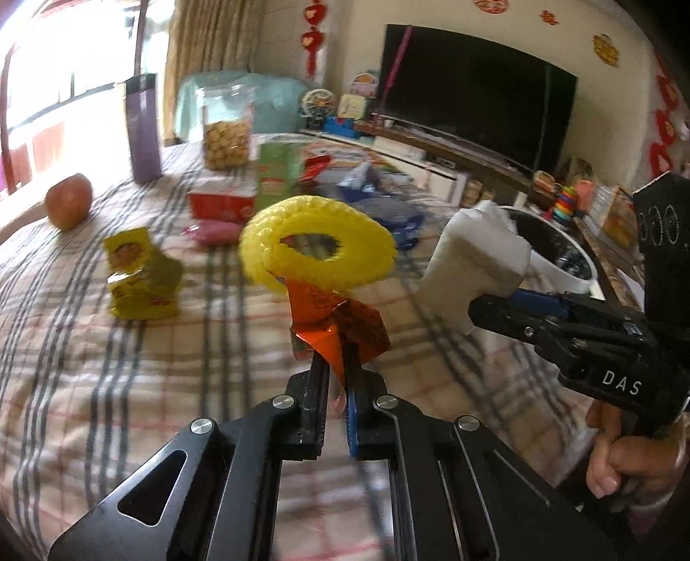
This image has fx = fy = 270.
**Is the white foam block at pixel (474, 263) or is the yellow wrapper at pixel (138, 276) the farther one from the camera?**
The yellow wrapper.

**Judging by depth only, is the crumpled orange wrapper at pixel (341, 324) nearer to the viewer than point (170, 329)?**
Yes.

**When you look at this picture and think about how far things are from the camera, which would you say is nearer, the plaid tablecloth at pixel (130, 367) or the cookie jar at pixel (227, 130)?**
The plaid tablecloth.

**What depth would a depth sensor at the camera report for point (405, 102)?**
134.2 centimeters.

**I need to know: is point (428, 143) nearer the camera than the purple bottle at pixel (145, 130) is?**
No.

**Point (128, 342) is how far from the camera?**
14.2 centimeters.

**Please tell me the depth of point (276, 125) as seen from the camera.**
157.8 centimeters.

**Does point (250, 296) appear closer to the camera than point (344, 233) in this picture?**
No.

